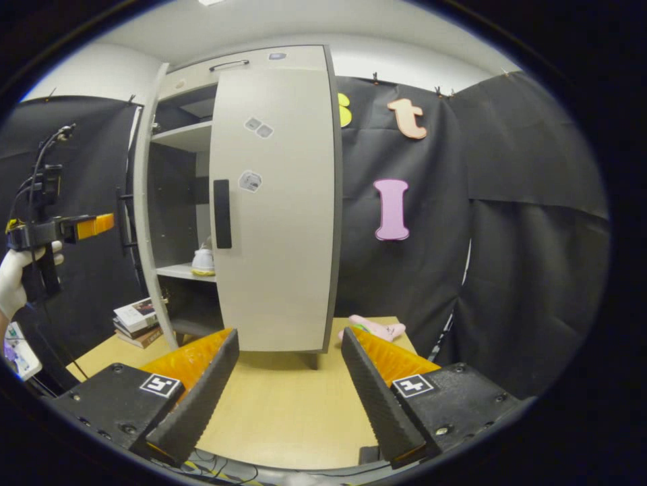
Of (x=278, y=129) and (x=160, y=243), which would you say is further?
(x=160, y=243)

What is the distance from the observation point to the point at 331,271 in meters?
0.48

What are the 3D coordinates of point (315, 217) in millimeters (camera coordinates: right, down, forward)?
(-15, -60, 442)

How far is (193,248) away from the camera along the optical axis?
27.95 inches

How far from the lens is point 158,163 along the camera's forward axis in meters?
0.46

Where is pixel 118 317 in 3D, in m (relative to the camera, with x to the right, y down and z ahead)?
(-0.785, 0.336, 0.502)

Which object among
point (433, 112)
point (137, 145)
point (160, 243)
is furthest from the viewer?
point (433, 112)

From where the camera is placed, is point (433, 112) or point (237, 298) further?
point (433, 112)

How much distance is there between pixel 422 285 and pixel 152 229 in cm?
120.3

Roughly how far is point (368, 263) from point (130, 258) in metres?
1.37

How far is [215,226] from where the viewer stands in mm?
384

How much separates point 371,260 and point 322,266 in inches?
24.15

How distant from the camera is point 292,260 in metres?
0.46

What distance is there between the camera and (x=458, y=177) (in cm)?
90.7

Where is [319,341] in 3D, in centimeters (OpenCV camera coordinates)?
(-0.1, 29.9, 52.6)

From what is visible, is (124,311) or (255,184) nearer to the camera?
(255,184)

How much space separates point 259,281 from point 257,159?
0.975 feet

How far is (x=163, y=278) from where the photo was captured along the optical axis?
508 mm

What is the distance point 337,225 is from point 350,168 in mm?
635

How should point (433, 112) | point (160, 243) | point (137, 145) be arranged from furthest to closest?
point (433, 112)
point (160, 243)
point (137, 145)

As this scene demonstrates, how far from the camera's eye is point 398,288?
105.6 centimetres

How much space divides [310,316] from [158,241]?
502 millimetres

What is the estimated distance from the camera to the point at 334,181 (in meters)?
0.43
